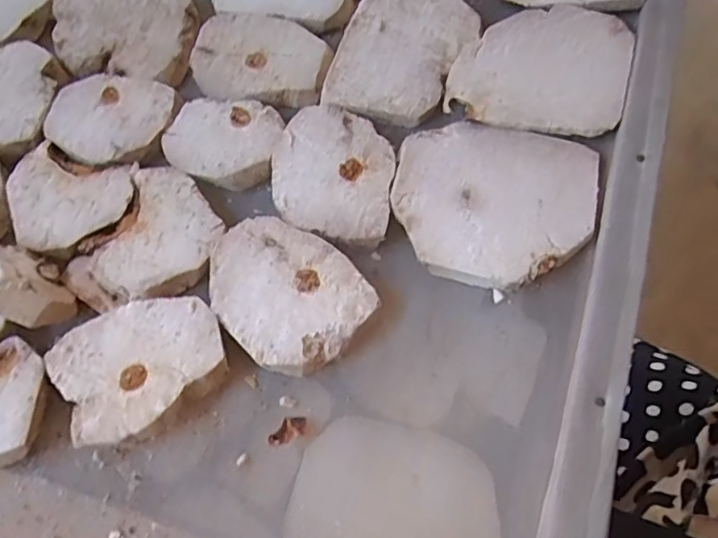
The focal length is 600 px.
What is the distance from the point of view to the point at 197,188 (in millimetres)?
309

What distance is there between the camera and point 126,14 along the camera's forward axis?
0.36 metres

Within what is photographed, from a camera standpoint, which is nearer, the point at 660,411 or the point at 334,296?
the point at 334,296

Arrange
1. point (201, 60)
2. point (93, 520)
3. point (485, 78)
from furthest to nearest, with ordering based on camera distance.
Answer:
point (201, 60), point (485, 78), point (93, 520)

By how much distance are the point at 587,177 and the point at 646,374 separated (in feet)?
0.98

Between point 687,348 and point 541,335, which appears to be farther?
point 687,348

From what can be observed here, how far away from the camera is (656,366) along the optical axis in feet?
1.74

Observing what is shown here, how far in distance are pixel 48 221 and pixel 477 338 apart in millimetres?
227

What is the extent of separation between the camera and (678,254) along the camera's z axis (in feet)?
2.46

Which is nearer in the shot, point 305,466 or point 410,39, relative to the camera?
point 305,466

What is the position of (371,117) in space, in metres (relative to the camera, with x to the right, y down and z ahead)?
(0.006, -0.081, 0.321)

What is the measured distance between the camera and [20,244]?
29.4 cm

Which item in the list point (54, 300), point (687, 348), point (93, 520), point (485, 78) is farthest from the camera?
point (687, 348)

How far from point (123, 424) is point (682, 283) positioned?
0.68 meters

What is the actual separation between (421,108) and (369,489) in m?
0.20

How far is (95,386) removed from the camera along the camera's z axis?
26.1 cm

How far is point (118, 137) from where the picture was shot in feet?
1.06

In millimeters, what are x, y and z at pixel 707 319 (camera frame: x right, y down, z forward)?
(406, 59, 706)

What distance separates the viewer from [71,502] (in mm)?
249

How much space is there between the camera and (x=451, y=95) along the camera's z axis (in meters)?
0.31

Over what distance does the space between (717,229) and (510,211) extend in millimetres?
618

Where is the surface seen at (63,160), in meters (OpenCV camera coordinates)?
(-0.159, -0.058, 0.320)

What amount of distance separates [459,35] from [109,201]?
20.8 cm
